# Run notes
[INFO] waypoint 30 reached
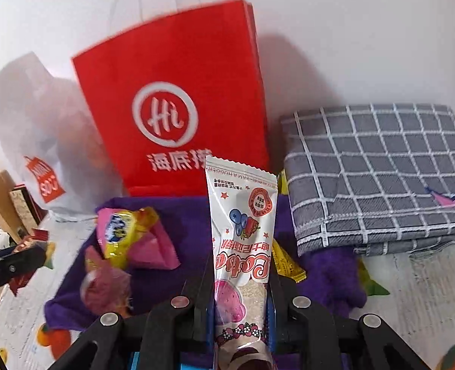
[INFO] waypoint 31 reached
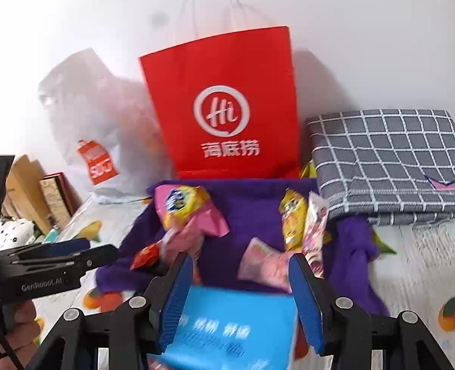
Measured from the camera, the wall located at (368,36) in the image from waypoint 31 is 31.0 cm away.
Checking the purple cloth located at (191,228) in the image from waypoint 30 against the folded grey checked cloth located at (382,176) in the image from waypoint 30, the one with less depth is the folded grey checked cloth.
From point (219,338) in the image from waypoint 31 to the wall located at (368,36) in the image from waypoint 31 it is 51.4 cm.
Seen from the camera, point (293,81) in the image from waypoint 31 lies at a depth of 28.9 cm.
